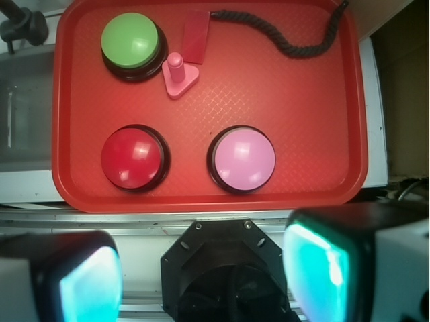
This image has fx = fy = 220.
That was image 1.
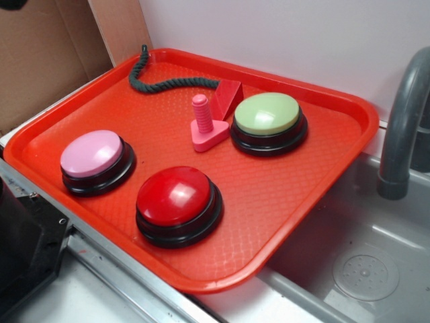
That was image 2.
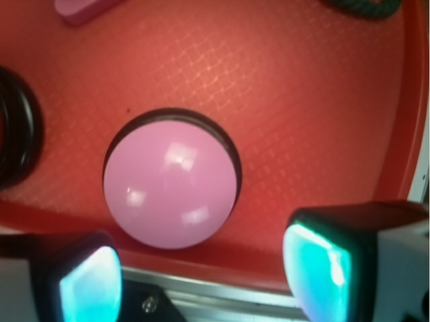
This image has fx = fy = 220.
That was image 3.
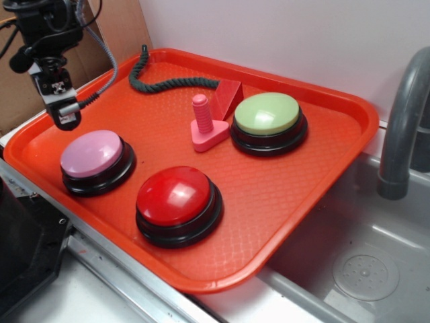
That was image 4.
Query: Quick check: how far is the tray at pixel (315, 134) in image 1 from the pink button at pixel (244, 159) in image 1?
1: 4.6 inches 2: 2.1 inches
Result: 1
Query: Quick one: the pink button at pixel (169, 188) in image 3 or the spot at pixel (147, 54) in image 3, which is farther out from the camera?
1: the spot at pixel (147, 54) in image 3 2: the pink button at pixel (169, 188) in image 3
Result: 1
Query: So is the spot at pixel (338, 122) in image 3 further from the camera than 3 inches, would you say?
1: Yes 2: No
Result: 1
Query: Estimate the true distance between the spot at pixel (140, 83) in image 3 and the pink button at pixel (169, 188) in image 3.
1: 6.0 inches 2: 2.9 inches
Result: 2
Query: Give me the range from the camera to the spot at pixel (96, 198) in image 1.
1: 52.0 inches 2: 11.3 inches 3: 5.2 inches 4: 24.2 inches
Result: 2
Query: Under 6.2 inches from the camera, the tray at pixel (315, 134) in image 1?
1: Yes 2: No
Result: 2
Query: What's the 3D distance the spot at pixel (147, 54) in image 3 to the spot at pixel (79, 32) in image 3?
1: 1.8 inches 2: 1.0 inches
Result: 1
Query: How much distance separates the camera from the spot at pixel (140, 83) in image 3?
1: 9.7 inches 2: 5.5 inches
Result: 2
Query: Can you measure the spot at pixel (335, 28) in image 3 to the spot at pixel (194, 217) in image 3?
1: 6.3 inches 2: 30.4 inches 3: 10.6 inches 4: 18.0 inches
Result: 1
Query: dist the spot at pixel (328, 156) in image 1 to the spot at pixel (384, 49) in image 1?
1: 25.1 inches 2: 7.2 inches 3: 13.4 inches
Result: 2
